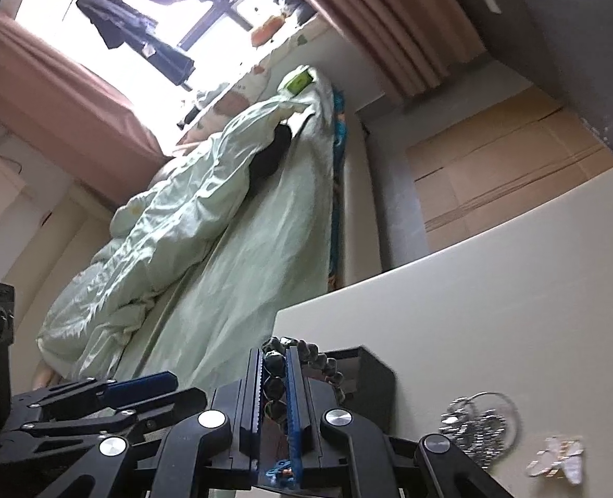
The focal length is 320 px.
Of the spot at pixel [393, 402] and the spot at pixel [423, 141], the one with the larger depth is the spot at pixel [423, 141].
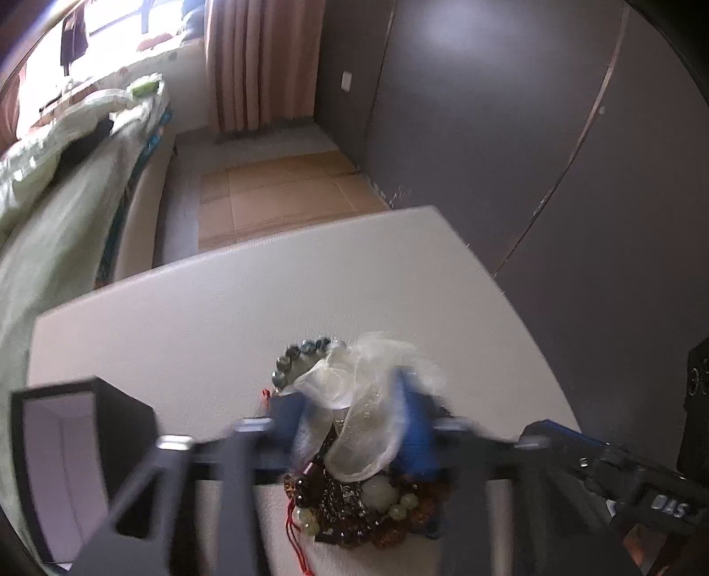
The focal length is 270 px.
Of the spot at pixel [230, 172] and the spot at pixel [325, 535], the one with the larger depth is the spot at pixel [230, 172].
